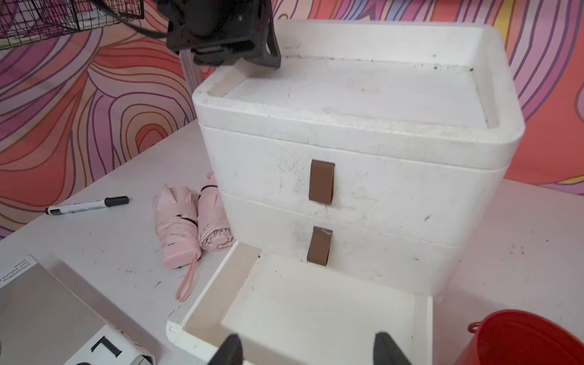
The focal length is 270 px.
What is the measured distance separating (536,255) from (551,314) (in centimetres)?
9.3

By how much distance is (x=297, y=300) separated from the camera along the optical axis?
370mm

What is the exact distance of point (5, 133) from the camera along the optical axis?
21.37 inches

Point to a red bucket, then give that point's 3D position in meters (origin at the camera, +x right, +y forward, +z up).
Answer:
(544,354), at (0.225, 0.221, -0.142)

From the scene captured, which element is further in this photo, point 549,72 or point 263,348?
point 549,72

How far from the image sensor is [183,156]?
2.233 feet

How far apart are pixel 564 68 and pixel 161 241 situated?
0.717 metres

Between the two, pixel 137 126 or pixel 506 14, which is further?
pixel 137 126

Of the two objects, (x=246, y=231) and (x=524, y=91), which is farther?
(x=524, y=91)

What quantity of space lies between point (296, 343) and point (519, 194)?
0.488m

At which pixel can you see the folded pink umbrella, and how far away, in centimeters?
[181,228], 44.5 centimeters

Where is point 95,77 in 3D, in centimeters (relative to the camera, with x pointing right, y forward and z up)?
(-43.6, 64.7, 21.8)

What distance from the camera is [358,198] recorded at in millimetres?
242

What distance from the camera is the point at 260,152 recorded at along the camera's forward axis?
0.258 m

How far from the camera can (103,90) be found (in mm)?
666

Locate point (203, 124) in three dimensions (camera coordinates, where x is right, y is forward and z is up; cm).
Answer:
(-8.4, 26.9, 5.2)

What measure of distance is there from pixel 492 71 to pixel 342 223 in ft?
0.603

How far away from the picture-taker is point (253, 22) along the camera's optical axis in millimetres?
257

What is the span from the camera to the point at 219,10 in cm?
25.6
